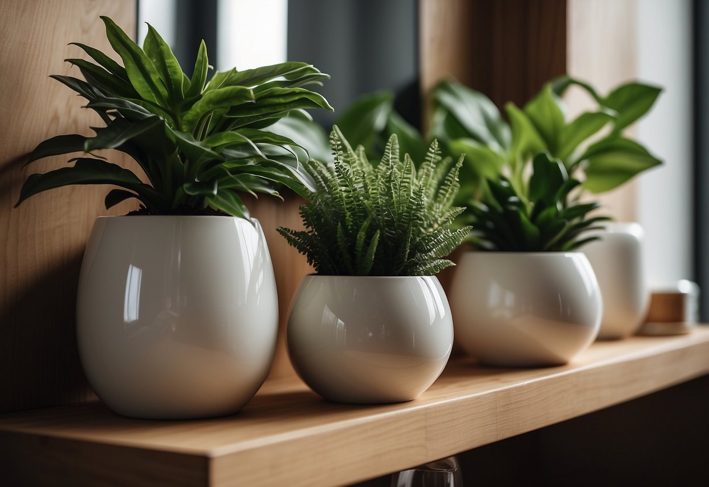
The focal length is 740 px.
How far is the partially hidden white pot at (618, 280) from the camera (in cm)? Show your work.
Edges: (610, 221), (620, 338)
Real size ≈ 19.5 cm
Size in pixels = √((620 - 610)² + (338 - 221)²) = 117 px
Distance = focal length · real size / size in pixels = 740 · 19.5 / 117 = 123.3 cm
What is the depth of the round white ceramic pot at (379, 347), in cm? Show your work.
Edges: (286, 338), (453, 338)
Real size ≈ 15.4 cm
Size in pixels = 453 - 286 = 167 px
Distance = focal length · real size / size in pixels = 740 · 15.4 / 167 = 68.2 cm
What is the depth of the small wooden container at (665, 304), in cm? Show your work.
Edges: (646, 313), (698, 313)
Real size ≈ 9.5 cm
Size in pixels = 698 - 646 = 52 px
Distance = focal length · real size / size in pixels = 740 · 9.5 / 52 = 135.2 cm
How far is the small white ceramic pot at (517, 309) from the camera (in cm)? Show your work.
Edges: (450, 308), (603, 308)
Real size ≈ 19.4 cm
Size in pixels = 603 - 450 = 153 px
Distance = focal length · real size / size in pixels = 740 · 19.4 / 153 = 93.8 cm
